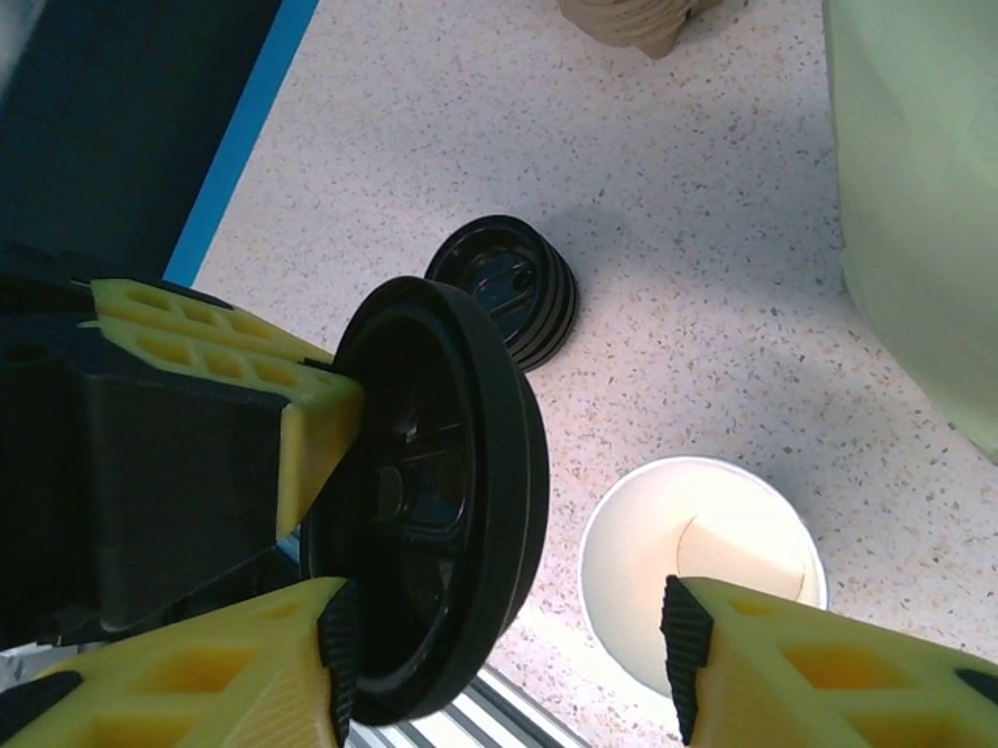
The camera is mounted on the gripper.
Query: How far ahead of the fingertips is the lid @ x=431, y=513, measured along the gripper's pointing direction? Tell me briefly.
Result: Roughly 5.0 cm.
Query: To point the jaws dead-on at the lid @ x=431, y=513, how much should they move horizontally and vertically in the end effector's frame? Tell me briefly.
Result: Move the gripper 1.9 cm left and 2.2 cm down.
